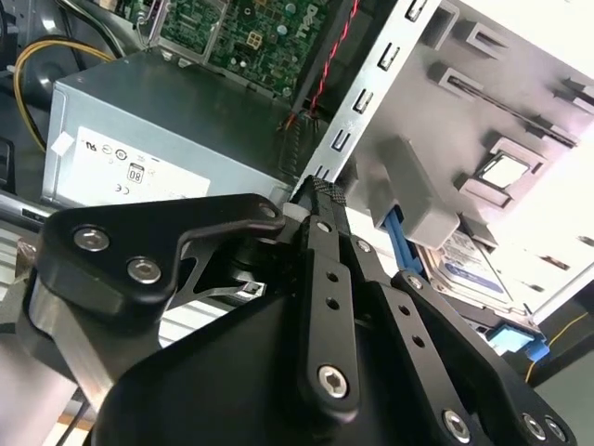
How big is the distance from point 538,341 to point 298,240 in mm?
256

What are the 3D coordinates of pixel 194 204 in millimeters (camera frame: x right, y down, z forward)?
(-27, -4, 98)

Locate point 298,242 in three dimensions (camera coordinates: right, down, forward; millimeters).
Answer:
(1, 7, 119)

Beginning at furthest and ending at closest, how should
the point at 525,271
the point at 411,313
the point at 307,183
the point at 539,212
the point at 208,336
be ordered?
the point at 525,271, the point at 539,212, the point at 307,183, the point at 411,313, the point at 208,336

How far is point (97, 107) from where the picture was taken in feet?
0.65

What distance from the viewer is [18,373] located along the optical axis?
363 millimetres

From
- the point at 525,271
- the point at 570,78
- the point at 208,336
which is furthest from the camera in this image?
the point at 525,271

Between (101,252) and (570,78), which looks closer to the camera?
(101,252)

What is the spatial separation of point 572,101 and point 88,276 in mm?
379

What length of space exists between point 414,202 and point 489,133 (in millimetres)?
150

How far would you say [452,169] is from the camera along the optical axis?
1.207ft

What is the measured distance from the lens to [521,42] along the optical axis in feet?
1.01

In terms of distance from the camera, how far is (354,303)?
4.25 inches

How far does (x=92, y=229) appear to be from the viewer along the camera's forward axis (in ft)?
0.24

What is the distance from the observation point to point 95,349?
6.4 centimetres

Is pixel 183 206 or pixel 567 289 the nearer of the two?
pixel 183 206

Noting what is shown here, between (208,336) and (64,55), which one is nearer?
(208,336)

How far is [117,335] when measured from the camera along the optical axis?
6.8 cm

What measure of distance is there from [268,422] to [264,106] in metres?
0.28

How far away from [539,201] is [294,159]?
0.992 feet

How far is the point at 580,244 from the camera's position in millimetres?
421

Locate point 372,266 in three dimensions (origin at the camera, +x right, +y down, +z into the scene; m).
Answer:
(0.024, 0.014, 0.117)
